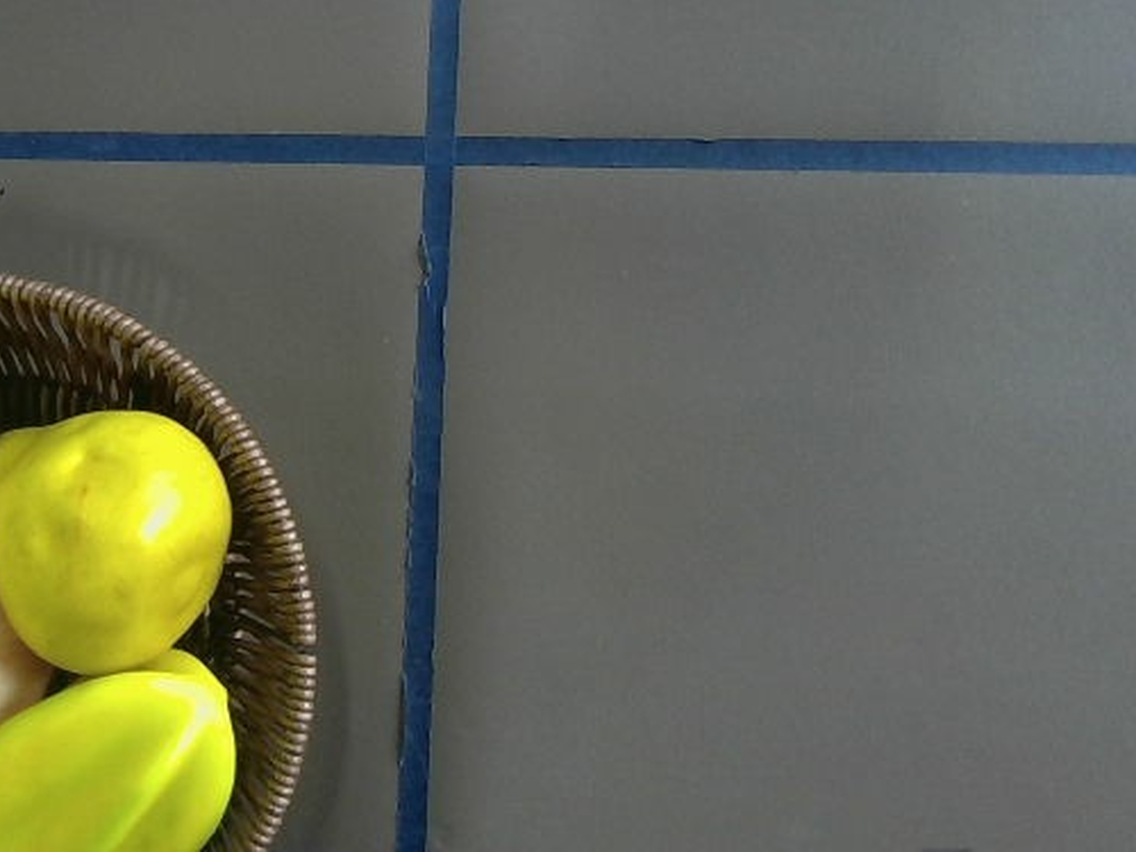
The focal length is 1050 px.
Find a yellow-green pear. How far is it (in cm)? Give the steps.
Position in the image: (103, 537)
Edges: (77, 417), (139, 664)
Span in pixels = sqrt((139 - 77)^2 + (664 - 417)^2) = 255 px
Physical span ≈ 7.3 cm
Distance = focal length * physical span / span in pixels = 1050 * 7.3 / 255 = 30.1 cm
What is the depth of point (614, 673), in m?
0.34
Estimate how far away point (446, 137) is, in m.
0.36
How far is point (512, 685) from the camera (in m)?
0.35
